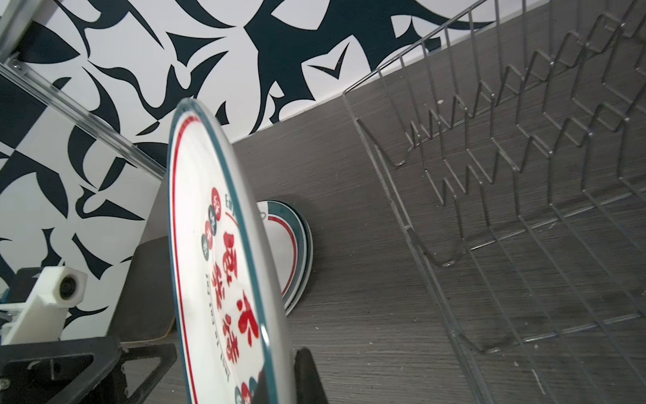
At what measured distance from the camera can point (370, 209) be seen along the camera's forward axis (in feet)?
1.26

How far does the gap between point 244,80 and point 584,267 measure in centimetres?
57.3

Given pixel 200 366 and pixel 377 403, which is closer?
pixel 200 366

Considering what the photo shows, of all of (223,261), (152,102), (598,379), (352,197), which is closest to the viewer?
(223,261)

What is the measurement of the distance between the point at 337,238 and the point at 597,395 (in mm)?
260

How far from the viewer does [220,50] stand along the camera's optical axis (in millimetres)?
507

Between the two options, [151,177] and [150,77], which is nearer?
[150,77]

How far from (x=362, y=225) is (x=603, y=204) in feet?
0.74

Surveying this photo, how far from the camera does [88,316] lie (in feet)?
1.80

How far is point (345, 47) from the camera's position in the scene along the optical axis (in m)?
0.51

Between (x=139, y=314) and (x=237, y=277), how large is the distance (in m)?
0.50

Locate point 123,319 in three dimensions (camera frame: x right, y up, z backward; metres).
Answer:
(-0.409, -0.226, -0.489)

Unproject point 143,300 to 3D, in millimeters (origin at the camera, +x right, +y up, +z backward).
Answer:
(-363, -186, -490)

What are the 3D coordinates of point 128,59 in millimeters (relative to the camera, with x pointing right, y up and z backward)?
(-405, 278, -513)

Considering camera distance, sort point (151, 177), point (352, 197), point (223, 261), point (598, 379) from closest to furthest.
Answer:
point (223, 261), point (598, 379), point (352, 197), point (151, 177)

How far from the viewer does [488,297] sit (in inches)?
11.02

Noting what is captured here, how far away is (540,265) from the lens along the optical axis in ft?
0.90

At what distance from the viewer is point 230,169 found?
7.7cm

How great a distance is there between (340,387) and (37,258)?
658mm

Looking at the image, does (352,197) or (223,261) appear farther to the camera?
(352,197)

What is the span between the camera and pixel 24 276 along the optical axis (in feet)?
0.65

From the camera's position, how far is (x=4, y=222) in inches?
17.73

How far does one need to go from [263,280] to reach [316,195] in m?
0.38
